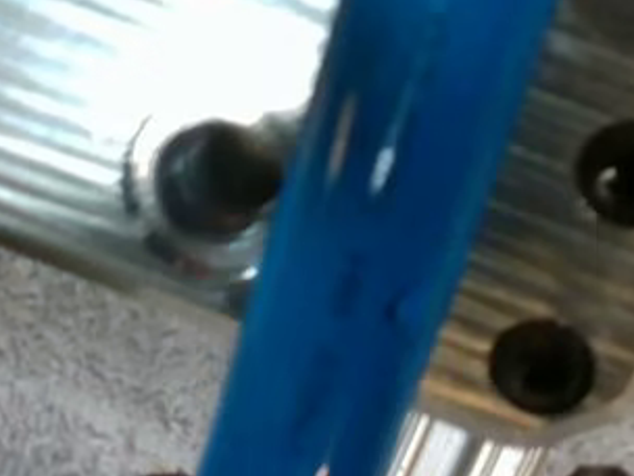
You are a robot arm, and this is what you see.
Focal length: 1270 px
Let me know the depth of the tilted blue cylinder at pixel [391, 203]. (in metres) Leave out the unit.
0.110
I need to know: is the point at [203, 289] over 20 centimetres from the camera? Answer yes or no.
No.
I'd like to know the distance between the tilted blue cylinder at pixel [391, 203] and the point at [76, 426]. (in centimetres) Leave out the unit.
10.9
